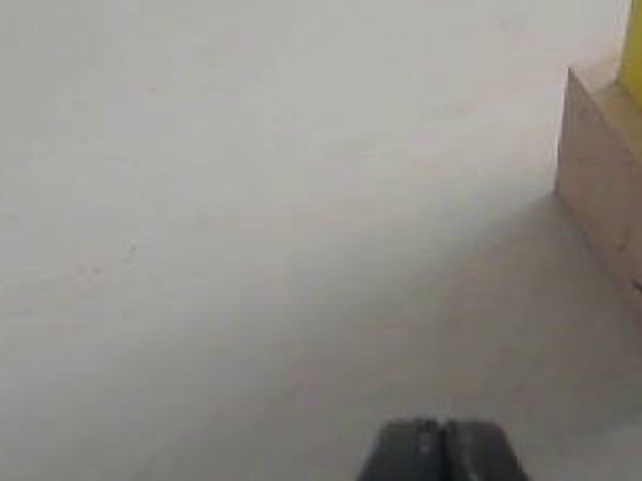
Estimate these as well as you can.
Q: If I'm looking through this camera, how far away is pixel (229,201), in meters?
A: 0.348 m
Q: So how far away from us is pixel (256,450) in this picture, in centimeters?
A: 31.6 cm
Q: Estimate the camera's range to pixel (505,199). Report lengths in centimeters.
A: 33.4 cm
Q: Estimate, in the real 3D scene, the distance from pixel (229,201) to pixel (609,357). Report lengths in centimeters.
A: 13.3 cm
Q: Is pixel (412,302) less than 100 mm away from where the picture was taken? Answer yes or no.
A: no
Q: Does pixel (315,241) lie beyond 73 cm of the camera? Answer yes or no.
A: no
